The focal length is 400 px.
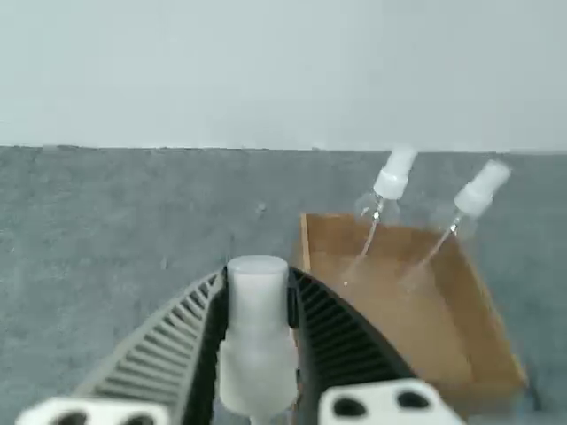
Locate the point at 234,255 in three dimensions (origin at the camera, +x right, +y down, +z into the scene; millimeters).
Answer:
(-47, 39, 392)

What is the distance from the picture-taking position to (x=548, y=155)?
0.655 meters

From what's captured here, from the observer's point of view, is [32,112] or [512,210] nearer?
[32,112]

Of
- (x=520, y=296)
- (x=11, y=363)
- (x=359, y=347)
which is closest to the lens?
(x=359, y=347)

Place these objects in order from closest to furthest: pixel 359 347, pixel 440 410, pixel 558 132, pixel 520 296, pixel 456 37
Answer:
1. pixel 440 410
2. pixel 359 347
3. pixel 520 296
4. pixel 456 37
5. pixel 558 132

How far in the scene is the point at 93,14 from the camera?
15.27 inches

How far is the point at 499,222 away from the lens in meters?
0.504

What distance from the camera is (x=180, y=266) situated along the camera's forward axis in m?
0.374

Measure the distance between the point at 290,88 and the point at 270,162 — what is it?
0.096 metres

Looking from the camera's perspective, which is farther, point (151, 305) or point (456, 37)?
point (456, 37)

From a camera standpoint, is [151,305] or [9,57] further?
[9,57]

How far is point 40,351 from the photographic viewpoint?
298 mm

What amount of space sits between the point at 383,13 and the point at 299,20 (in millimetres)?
96

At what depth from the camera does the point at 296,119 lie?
516 mm

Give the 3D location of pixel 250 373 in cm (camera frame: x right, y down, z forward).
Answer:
(-1.0, 5.1, 13.0)

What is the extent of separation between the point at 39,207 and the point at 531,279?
0.522m

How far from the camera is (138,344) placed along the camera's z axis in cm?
9.0

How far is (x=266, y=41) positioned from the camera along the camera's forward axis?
0.440 m

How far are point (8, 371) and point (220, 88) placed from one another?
34.1 centimetres

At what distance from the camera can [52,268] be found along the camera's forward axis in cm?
35.1

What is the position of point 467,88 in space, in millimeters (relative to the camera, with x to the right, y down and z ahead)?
(247, -171, 536)

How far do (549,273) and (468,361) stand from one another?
0.189 meters

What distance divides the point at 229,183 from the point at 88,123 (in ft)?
0.578
